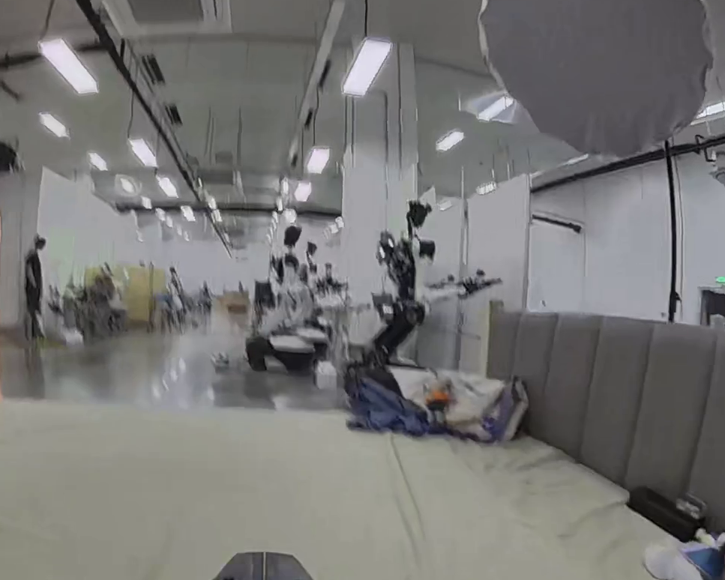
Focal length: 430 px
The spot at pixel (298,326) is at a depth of 4.833 m.
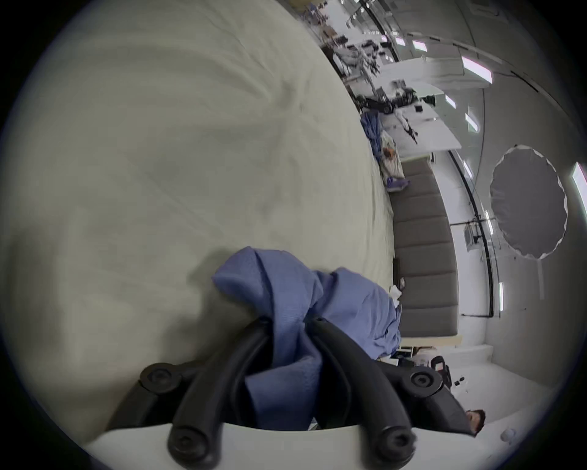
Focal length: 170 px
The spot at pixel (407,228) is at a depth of 0.833 m.
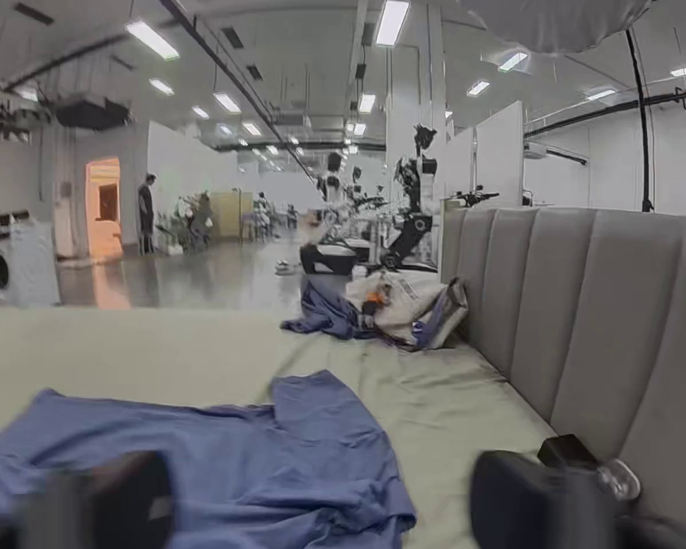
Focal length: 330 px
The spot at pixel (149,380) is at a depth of 0.536 m.
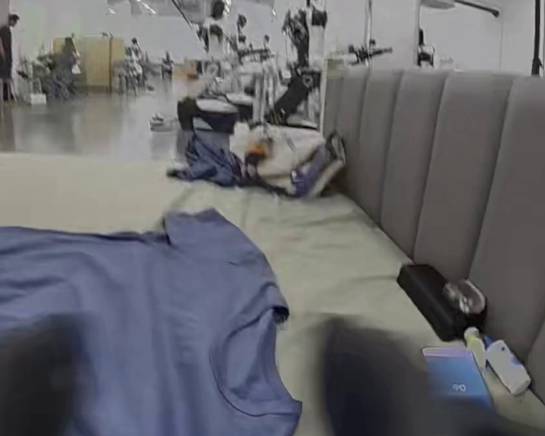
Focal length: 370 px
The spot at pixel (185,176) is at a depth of 1.033 m.
